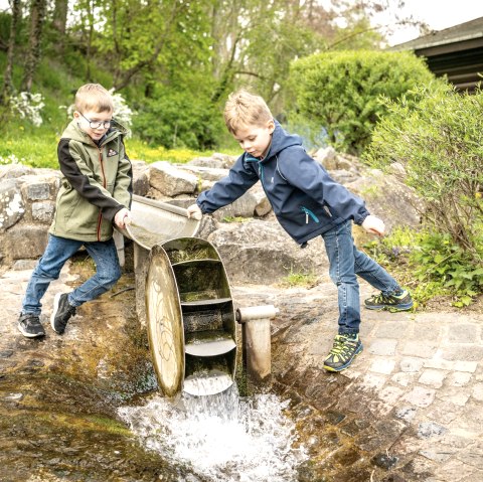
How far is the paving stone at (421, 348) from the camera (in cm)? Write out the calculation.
Edges: (401, 349), (437, 349)
Real span ≈ 22.7 cm
Span in the image = 437 − 401 = 36 px
Focal length ≈ 590 px
Depth = focal length × real span / span in the image = 590 × 22.7 / 36 = 372.0 cm
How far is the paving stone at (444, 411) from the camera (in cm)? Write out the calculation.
Edges: (430, 407), (460, 414)
Real span ≈ 16.4 cm
Span in the image = √((460 − 430)² + (414 − 407)²) = 31 px
Depth = focal length × real span / span in the image = 590 × 16.4 / 31 = 312.1 cm
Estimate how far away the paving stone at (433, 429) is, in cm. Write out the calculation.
Edges: (416, 431), (446, 429)
Real span ≈ 15.3 cm
Span in the image = √((446 − 416)² + (431 − 429)²) = 30 px
Depth = focal length × real span / span in the image = 590 × 15.3 / 30 = 300.9 cm
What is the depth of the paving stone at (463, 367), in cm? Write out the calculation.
Edges: (454, 366), (476, 367)
Real span ≈ 13.2 cm
Span in the image = √((476 − 454)² + (367 − 366)²) = 22 px
Depth = focal length × real span / span in the image = 590 × 13.2 / 22 = 354.0 cm
